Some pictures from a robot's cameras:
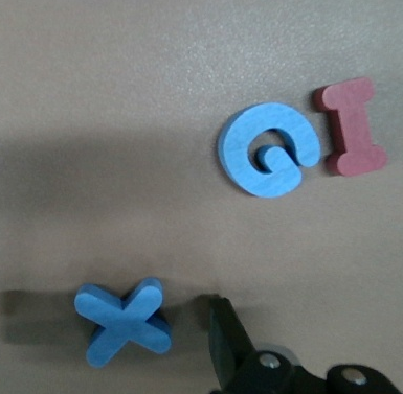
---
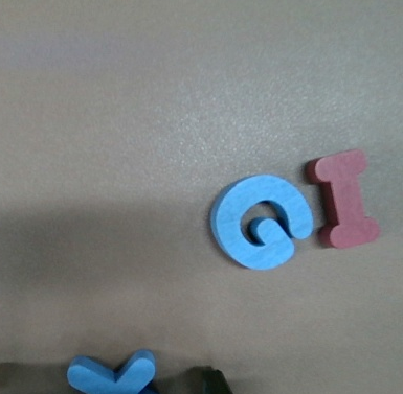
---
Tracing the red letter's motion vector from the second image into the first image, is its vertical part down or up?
Up.

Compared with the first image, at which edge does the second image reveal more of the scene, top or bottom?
Top.

